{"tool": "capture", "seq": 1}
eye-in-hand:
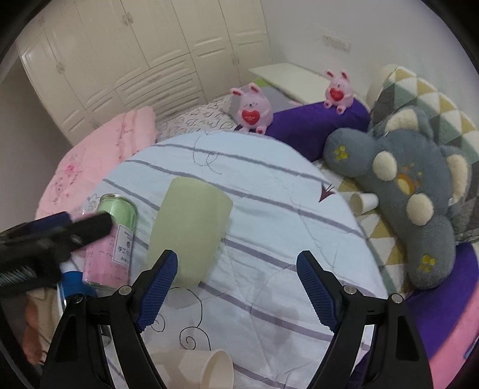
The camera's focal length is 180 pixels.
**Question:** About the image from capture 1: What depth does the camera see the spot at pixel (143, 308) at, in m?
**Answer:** 0.062 metres

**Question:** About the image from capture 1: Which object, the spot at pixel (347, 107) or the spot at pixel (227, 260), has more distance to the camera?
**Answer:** the spot at pixel (347, 107)

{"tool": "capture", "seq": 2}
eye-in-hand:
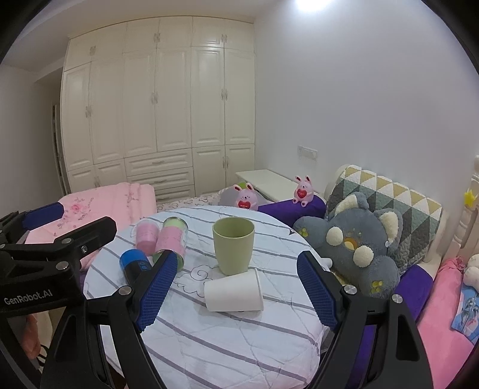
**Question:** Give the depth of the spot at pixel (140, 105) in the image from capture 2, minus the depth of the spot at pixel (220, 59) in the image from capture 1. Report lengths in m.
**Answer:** 0.204 metres

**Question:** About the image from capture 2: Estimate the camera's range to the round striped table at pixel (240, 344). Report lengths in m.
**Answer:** 0.210 metres

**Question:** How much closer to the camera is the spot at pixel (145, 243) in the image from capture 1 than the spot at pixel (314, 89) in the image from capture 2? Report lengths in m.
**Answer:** 0.915 metres

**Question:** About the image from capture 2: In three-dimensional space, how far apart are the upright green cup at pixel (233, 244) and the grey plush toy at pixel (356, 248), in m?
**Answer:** 0.630 metres

